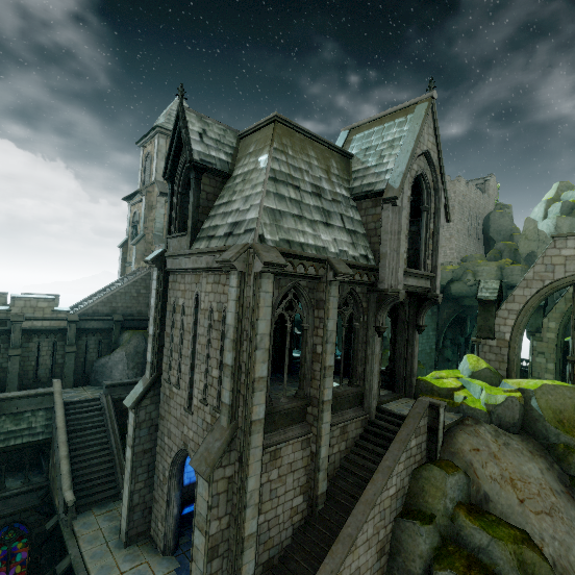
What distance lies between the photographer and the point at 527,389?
1492 centimetres

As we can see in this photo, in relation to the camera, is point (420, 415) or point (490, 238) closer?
point (420, 415)

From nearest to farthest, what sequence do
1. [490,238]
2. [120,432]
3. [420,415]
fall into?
[420,415]
[120,432]
[490,238]

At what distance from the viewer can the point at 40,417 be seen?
19.4 meters

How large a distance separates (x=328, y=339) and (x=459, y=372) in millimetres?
11053

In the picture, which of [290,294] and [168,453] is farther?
[168,453]

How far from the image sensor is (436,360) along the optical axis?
43.7 metres

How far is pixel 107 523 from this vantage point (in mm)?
16094

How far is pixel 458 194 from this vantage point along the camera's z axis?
1758 inches

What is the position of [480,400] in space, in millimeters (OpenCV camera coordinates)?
(9011, 5244, 15247)

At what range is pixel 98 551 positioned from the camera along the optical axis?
14.4 metres

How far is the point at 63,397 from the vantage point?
21.5 metres

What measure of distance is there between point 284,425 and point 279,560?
4.41m

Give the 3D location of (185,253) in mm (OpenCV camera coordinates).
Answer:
(-4080, -1382, 13582)

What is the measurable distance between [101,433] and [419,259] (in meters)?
20.7

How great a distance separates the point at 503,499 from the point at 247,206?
14.2m

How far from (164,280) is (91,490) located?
12.0 meters

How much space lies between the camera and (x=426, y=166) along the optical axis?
52.6ft

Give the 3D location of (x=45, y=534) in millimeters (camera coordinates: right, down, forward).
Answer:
(-13256, 13545, 18736)

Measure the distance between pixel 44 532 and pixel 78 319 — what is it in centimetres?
1221

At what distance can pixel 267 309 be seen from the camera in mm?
10292

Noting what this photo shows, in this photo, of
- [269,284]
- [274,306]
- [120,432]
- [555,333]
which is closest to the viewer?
[269,284]

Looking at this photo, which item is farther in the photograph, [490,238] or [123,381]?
[490,238]
